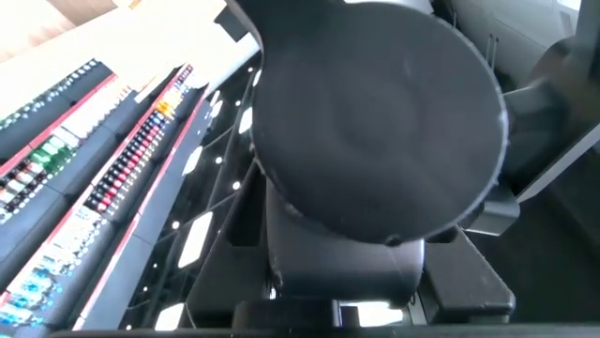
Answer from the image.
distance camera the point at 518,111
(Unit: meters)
Somewhere near 0.182 m.
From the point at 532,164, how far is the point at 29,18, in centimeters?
Best guess: 107.1 cm.
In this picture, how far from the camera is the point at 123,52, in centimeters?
About 94.3 cm.
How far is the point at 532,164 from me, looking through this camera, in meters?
Looks like 0.186 m.
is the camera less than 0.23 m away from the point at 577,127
Yes
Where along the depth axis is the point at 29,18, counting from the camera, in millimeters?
About 764 mm.
